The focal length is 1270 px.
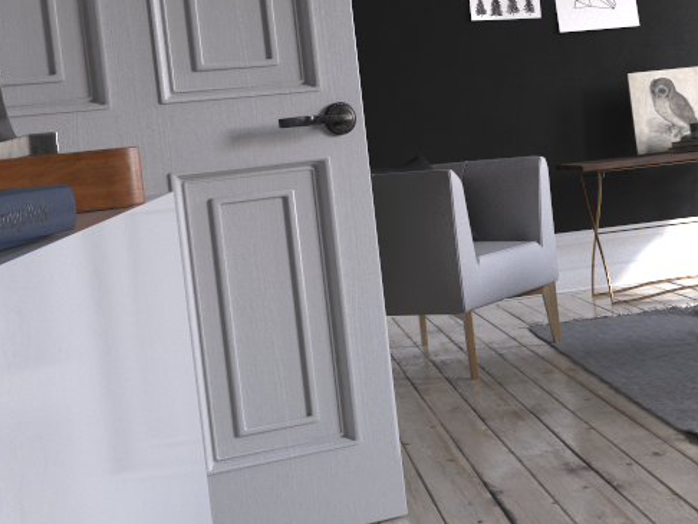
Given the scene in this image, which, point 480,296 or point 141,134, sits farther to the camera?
point 480,296

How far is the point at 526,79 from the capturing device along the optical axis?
6.88 m

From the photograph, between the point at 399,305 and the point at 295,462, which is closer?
the point at 295,462

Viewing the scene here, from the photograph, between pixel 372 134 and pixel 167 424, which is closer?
pixel 167 424

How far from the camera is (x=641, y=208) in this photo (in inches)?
275

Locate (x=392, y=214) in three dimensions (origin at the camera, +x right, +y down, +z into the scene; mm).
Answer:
(169, -182, 4885)

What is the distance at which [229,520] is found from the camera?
9.90 ft

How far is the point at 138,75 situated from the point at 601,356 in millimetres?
2601

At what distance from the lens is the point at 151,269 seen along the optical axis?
4.05 feet

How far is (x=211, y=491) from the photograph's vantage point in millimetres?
3000

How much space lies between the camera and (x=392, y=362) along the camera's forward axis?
5.40 metres

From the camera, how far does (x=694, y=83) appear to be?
665cm

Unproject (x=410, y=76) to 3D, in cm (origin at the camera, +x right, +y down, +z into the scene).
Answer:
(33, -100, 683)

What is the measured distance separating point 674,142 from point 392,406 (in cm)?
377

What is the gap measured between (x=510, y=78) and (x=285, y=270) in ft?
13.4

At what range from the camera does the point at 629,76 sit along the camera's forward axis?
261 inches

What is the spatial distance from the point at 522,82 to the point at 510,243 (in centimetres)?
195

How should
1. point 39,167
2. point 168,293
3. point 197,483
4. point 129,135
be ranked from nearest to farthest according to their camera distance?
point 39,167
point 168,293
point 197,483
point 129,135

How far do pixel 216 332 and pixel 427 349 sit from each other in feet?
8.90

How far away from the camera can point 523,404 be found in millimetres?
4270

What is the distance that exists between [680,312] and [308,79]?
315 cm

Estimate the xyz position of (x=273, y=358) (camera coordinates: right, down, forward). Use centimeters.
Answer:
(-18, 23, 306)

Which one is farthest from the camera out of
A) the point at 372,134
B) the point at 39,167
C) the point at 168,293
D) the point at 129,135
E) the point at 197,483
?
the point at 372,134
